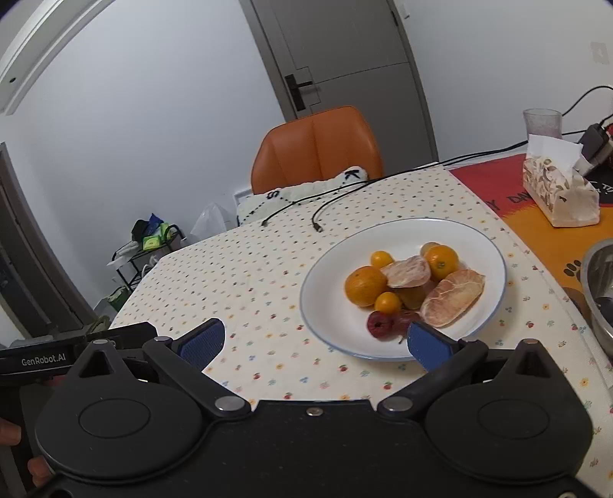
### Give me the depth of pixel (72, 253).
203.9cm.

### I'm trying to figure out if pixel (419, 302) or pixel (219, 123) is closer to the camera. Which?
Pixel (419, 302).

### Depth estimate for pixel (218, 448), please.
4.3cm.

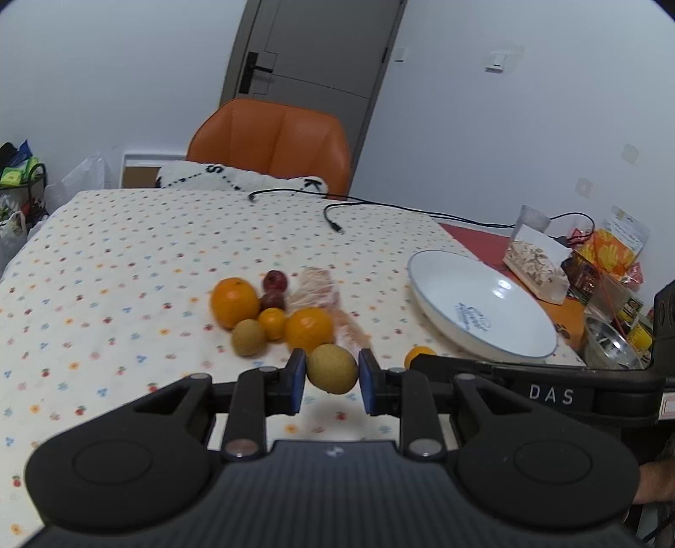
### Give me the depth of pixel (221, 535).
3.5cm.

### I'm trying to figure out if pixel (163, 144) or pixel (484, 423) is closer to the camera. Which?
Pixel (484, 423).

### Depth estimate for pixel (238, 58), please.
125.3cm.

